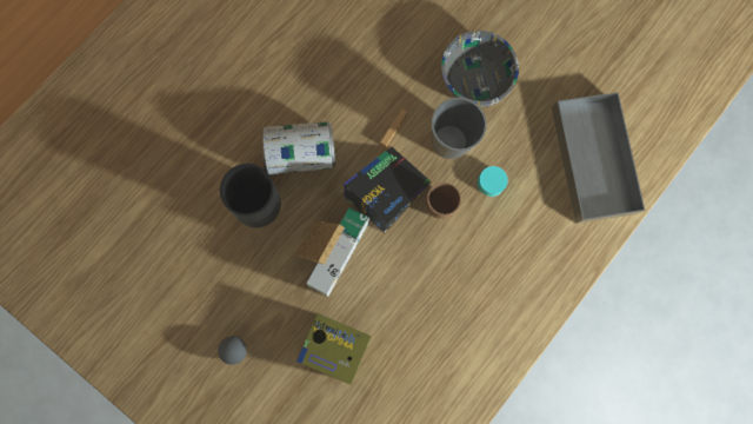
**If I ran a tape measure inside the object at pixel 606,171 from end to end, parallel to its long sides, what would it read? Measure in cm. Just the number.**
19.4

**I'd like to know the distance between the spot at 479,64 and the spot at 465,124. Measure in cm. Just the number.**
12.2

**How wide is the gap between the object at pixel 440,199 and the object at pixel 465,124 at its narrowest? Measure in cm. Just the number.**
4.6

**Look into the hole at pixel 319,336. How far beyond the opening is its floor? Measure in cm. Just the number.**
4.1

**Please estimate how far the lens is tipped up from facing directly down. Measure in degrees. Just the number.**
10

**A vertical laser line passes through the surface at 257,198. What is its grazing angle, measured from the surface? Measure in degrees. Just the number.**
90

